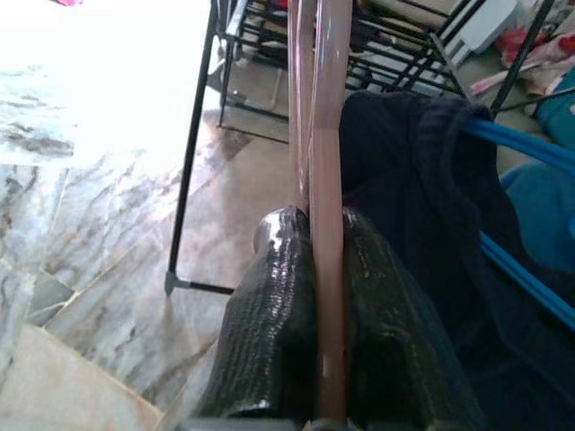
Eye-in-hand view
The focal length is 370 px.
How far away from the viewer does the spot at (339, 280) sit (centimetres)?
About 6.8 centimetres.
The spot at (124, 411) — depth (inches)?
About 25.9 inches.
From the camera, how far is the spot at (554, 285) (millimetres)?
About 171 millimetres.
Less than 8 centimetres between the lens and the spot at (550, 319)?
No.
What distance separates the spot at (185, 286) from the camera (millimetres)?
About 800 millimetres.
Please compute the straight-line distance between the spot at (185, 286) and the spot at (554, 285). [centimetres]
About 72.9 centimetres.
